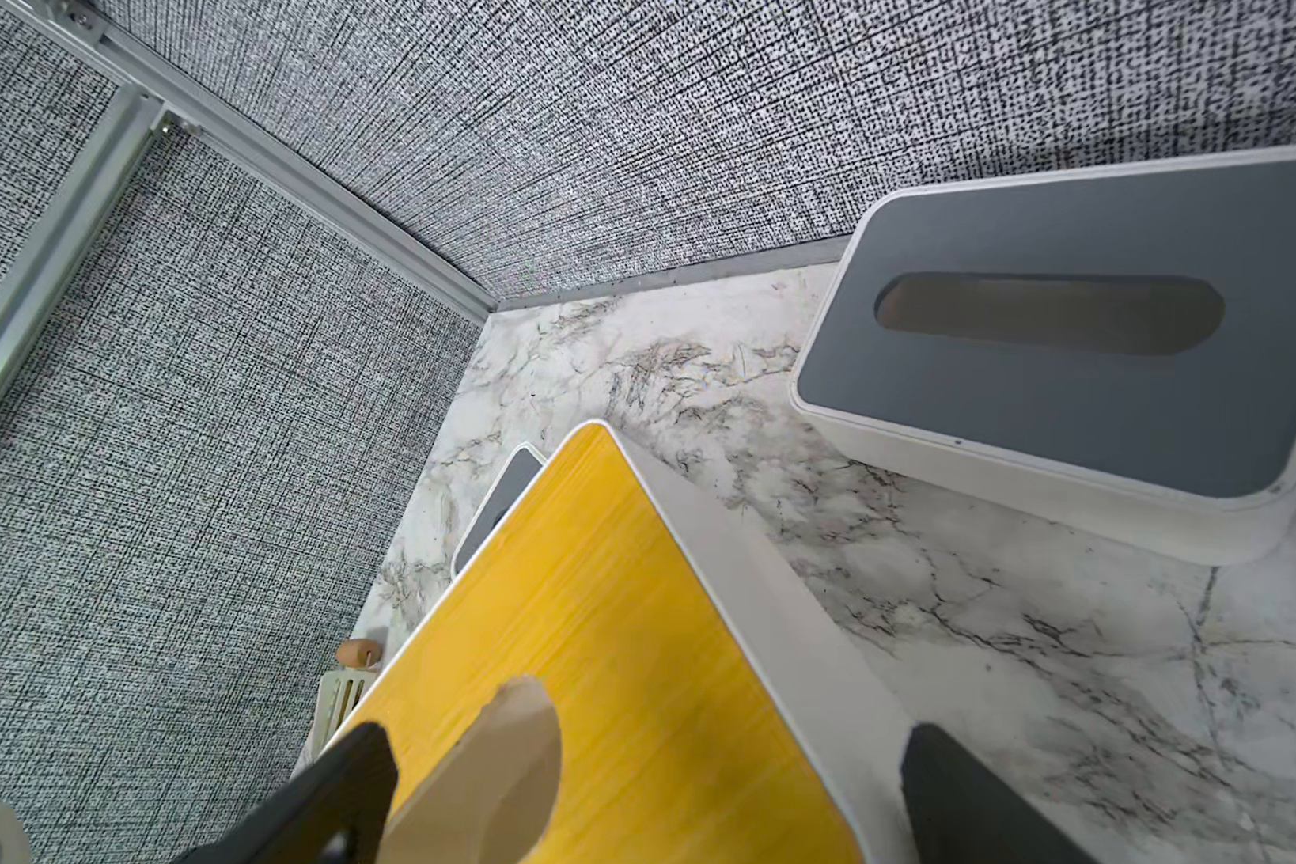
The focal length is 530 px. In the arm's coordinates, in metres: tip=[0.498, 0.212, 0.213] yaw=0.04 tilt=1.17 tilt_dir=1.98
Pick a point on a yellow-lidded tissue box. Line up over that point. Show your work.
Yellow-lidded tissue box: at (631, 657)
Where the gripper would land: (694, 767)
Error right in the picture ~ -0.015 m
Error up in the picture ~ 0.022 m
Picture right, in the arm's axes = (cos(yaw), sin(yaw)) = (cos(0.04), sin(0.04)) = (0.999, 0.040)
Picture up, in the arm's axes = (-sin(yaw), cos(yaw)) = (-0.040, 0.999)
Move = error right * picture right + error up * picture up = -0.015 * (0.999, 0.040) + 0.022 * (-0.040, 0.999) = (-0.016, 0.021) m
Target = tip + move = (0.498, 0.212) + (-0.016, 0.021) = (0.482, 0.233) m
Length of the move = sqrt((-0.016)**2 + 0.021**2) = 0.026 m
Lined up to begin with (within 0.02 m)? 0.026 >= 0.02, so no
